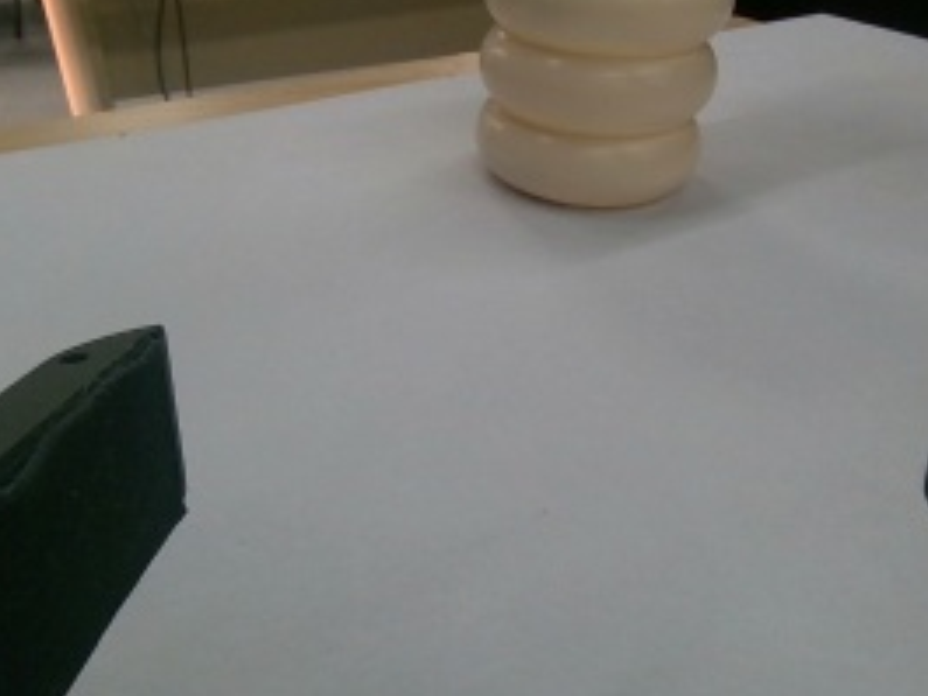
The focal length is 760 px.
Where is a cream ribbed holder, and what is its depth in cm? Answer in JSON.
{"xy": [600, 57], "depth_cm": 29.6}
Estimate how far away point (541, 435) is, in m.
0.217
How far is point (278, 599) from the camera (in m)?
0.170
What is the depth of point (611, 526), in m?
0.191
